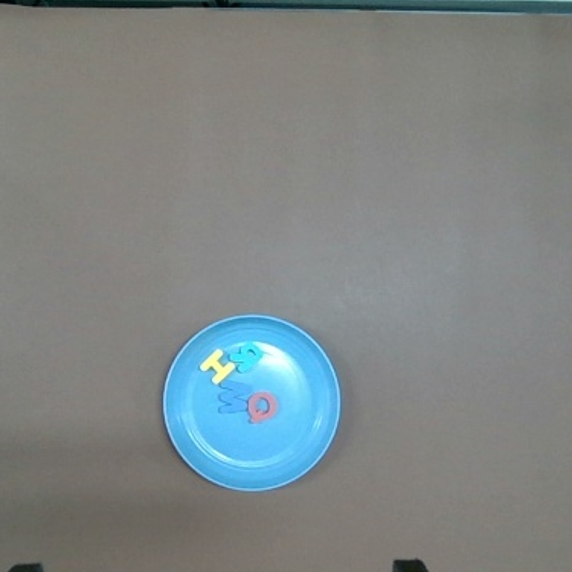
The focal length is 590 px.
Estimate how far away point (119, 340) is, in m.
0.681
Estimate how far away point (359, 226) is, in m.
0.680
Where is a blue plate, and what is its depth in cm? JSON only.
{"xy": [250, 386], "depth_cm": 67.8}
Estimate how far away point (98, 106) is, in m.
0.677
